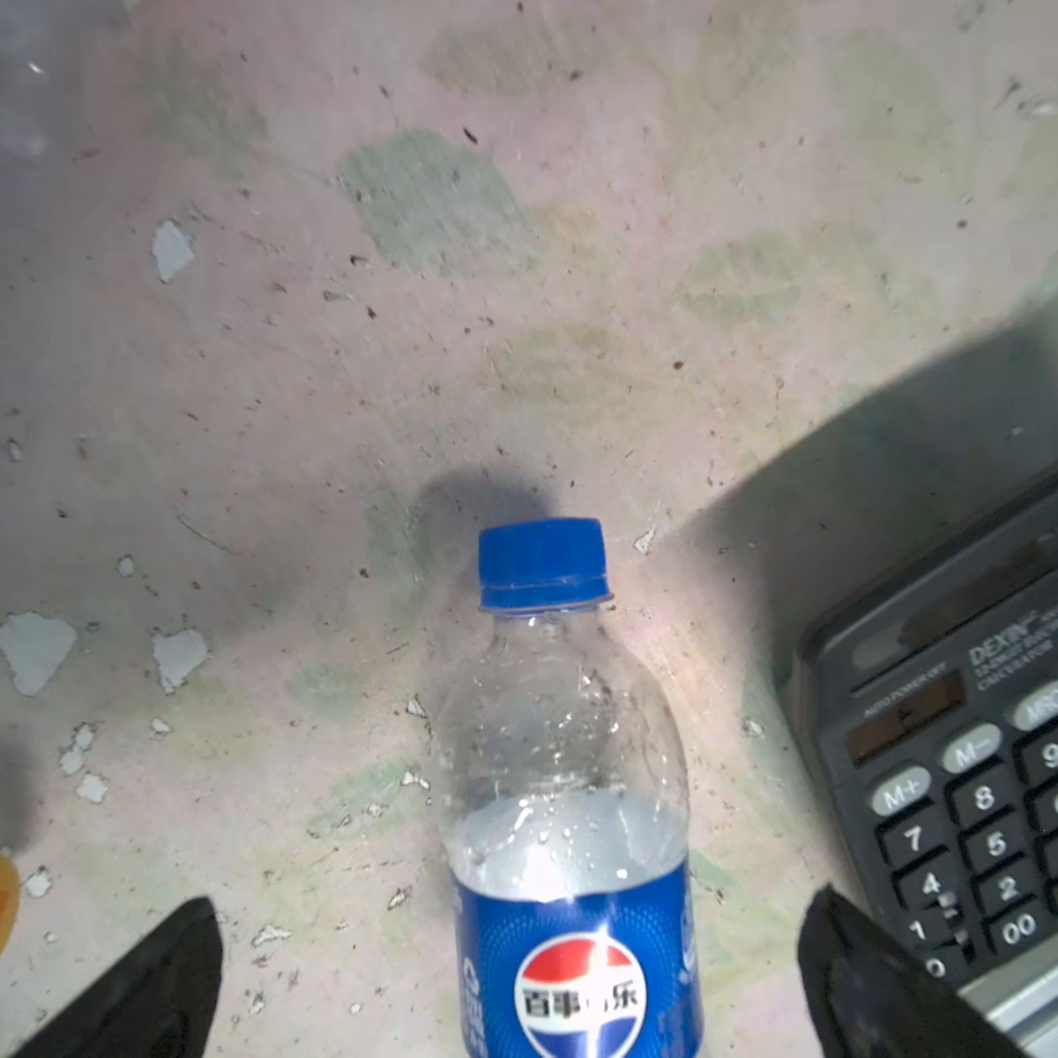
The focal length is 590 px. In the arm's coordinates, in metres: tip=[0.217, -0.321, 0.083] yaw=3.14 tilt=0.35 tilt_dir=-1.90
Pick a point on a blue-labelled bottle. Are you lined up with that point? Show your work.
Blue-labelled bottle: at (562, 773)
Going straight down, the gripper lands at: (487, 832)
Error right in the image ≈ 0.015 m
Error up in the image ≈ 0.010 m
Image right, in the arm's axes = (cos(yaw), sin(yaw)) = (cos(3.14), sin(3.14)) = (-1.000, 0.002)
Image up, in the arm's axes = (-sin(yaw), cos(yaw)) = (-0.002, -1.000)
Move = error right · image right + error up · image up = 0.015 · (-1.000, 0.002) + 0.010 · (-0.002, -1.000) = (-0.015, -0.010) m
Goal = tip + move = (0.217, -0.321) + (-0.015, -0.010) = (0.202, -0.331) m
Length of the move = √((-0.015)² + (-0.010)²) = 0.018 m
Lined up (within 0.02 m)? 0.018 < 0.02, so yes
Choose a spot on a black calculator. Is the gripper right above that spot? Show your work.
Black calculator: at (1009, 711)
Going straight down, the gripper lands at: (487, 832)
Error right in the image ≈ 0.139 m
Error up in the image ≈ 0.009 m
Image right, in the arm's axes = (cos(yaw), sin(yaw)) = (cos(3.14), sin(3.14)) = (-1.000, 0.002)
Image up, in the arm's axes = (-sin(yaw), cos(yaw)) = (-0.002, -1.000)
Move = error right · image right + error up · image up = 0.139 · (-1.000, 0.002) + 0.009 · (-0.002, -1.000) = (-0.139, -0.009) m
Goal = tip + move = (0.217, -0.321) + (-0.139, -0.009) = (0.078, -0.330) m
Length of the move = √((-0.139)² + (-0.009)²) = 0.139 m
Lined up (within 0.02 m)? 0.139 ≥ 0.02, so no
